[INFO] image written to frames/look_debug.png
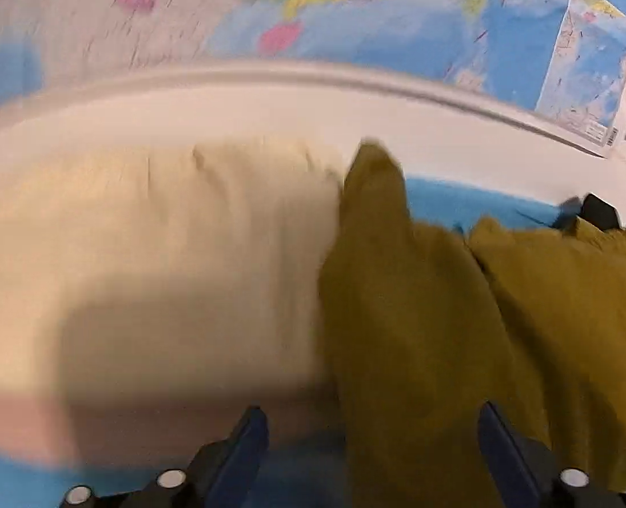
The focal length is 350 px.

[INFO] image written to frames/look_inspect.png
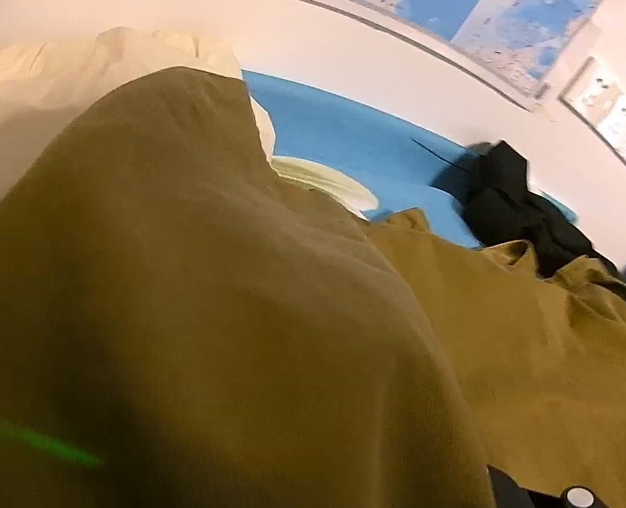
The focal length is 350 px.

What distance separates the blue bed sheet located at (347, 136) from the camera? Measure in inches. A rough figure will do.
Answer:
Somewhere near 14 inches.
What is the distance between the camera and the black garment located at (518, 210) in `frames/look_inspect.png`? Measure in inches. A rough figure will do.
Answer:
13 inches from the camera.
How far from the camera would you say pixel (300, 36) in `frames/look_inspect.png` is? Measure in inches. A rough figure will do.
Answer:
Its depth is about 12 inches.
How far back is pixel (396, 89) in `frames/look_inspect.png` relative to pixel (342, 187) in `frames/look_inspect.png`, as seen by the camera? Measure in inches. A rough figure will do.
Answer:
Pixel (396, 89) in `frames/look_inspect.png` sits 2 inches further back.
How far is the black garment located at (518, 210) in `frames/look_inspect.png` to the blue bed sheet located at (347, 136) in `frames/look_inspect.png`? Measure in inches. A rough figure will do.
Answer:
roughly 8 inches
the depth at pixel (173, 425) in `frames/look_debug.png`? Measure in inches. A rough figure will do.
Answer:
The camera is 6 inches from pixel (173, 425) in `frames/look_debug.png`.
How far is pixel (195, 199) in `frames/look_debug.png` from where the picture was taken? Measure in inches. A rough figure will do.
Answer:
Somewhere near 9 inches.
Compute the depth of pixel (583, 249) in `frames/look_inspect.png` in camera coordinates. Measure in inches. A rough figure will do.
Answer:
It's 14 inches away.
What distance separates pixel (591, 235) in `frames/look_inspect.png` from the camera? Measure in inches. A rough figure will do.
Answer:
21 inches, roughly.
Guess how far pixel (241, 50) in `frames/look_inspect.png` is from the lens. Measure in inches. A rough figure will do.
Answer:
The camera is 12 inches from pixel (241, 50) in `frames/look_inspect.png`.
